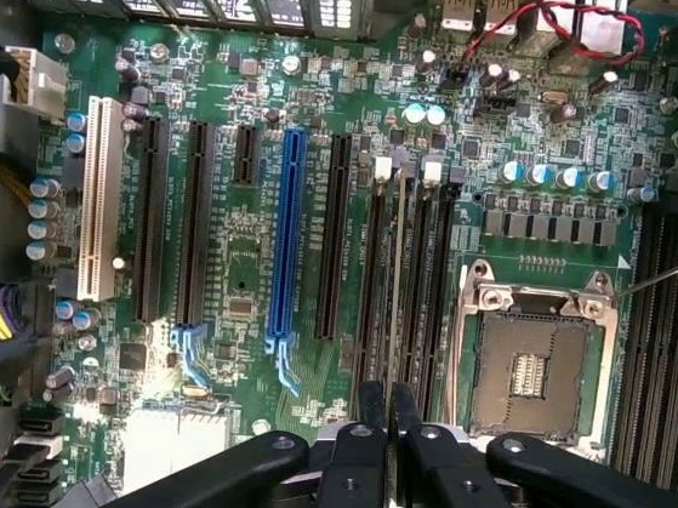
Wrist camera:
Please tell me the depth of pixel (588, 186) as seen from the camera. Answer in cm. 21.3
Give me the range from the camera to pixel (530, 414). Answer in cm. 21.7
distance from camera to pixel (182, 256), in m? 0.205
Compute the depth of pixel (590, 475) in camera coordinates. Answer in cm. 8.9
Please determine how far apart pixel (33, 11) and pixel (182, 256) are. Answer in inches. 4.8
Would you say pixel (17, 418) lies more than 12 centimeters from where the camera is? yep
